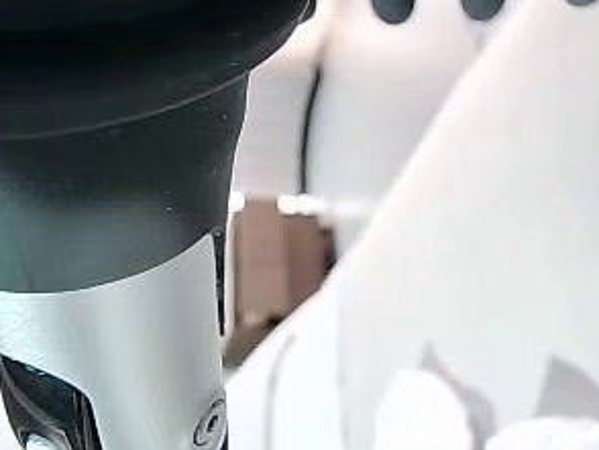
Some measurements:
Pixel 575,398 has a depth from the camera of 36.7 cm.
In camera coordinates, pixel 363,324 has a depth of 64.6 cm.
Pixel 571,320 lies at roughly 37.9 cm from the camera.
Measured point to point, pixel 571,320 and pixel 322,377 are 40.1 cm apart.
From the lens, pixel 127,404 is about 7.9 cm away.
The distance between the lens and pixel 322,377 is 73.9 cm.
